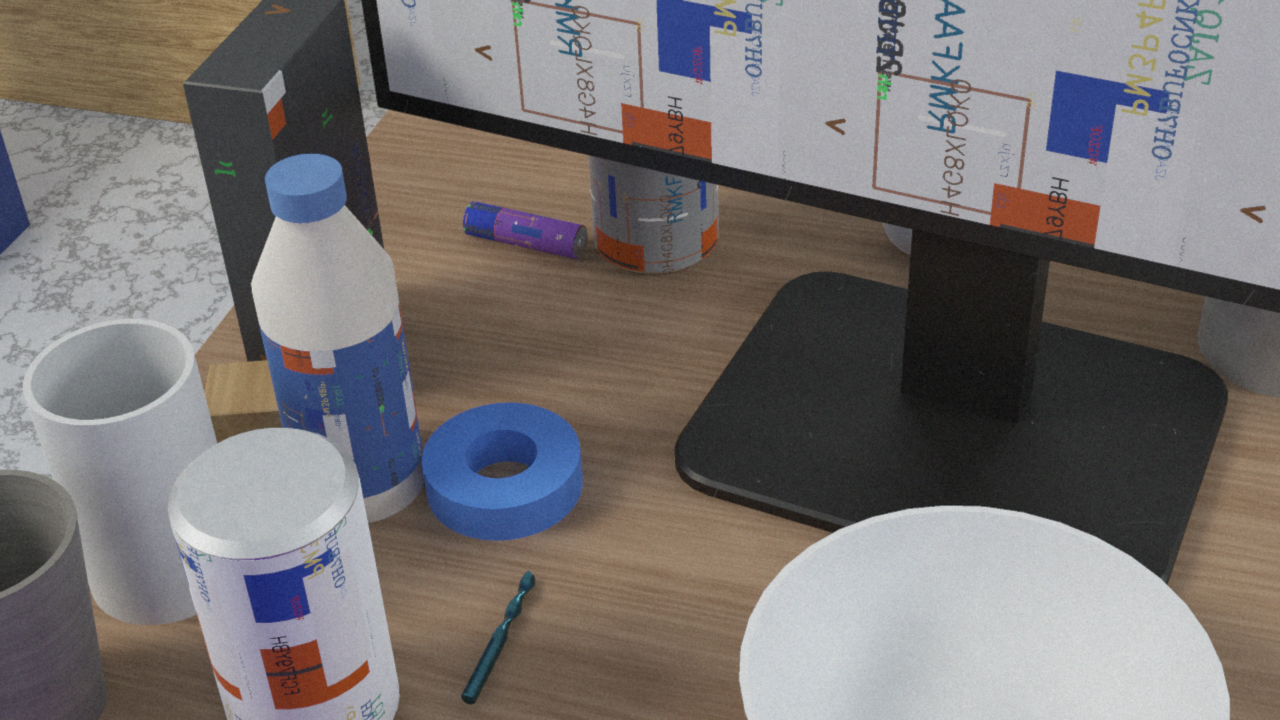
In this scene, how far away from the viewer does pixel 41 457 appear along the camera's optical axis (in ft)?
6.836

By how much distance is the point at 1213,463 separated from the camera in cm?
76.9

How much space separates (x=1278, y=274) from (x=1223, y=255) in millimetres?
21

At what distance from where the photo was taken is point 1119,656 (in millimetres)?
652

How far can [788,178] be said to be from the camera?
743 millimetres

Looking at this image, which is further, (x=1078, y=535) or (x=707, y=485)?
(x=707, y=485)

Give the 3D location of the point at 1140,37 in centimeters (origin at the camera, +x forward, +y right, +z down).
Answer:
(63.4, 18.3, -11.8)

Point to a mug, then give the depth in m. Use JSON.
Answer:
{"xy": [123, 454], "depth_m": 0.660}

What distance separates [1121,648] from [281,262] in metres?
0.357

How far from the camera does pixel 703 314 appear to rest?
0.868 m

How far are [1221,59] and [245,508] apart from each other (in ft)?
1.250

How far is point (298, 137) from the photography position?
0.748m

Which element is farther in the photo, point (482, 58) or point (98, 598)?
point (482, 58)

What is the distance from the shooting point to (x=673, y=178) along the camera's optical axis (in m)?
0.855

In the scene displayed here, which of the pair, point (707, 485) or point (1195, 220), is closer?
point (1195, 220)

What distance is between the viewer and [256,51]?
0.737 metres

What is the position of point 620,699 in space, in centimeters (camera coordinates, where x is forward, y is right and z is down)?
(67.8, -0.8, 13.3)

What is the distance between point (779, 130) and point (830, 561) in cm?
18.6
